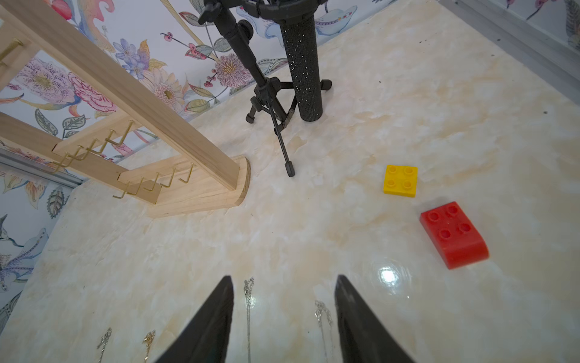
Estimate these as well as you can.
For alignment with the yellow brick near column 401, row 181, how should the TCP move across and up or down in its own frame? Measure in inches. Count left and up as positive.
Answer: (-5.3, -0.9)
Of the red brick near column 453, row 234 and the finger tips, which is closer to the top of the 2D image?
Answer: the red brick near column 453, row 234
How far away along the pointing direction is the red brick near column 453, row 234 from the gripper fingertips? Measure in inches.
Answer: 3.2
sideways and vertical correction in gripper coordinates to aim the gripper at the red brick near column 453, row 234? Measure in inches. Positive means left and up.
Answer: (-6.1, -1.6)
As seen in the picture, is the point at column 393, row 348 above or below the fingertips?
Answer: below
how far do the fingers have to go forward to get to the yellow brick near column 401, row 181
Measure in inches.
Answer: 5.7
